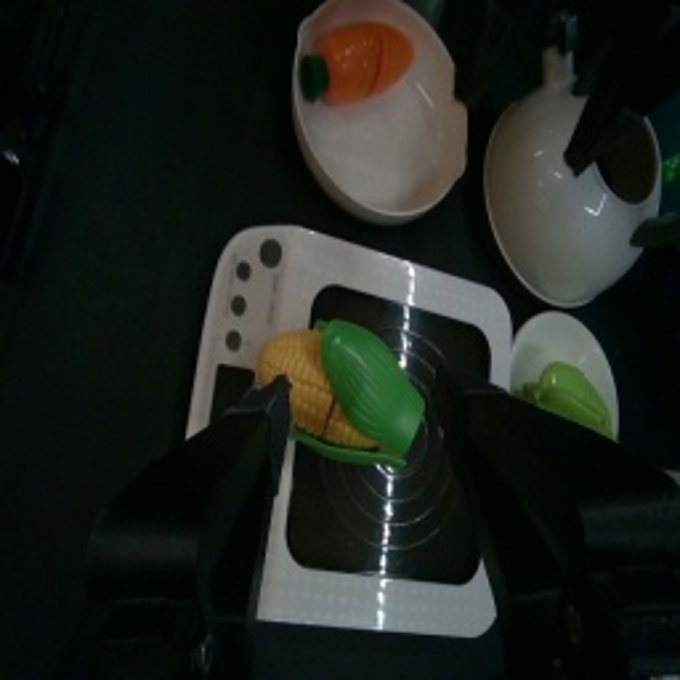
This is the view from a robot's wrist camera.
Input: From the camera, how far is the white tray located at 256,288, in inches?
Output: Approximately 9.0 inches.
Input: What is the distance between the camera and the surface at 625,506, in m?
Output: The camera is 0.071 metres from the surface at 625,506.
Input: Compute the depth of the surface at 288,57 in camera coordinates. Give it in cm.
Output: The surface at 288,57 sits about 28.7 centimetres away.
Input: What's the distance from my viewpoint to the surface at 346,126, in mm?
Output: That's 280 millimetres.
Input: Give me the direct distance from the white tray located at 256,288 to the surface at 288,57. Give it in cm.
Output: I'd say 13.8 centimetres.
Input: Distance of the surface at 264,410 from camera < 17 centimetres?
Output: yes
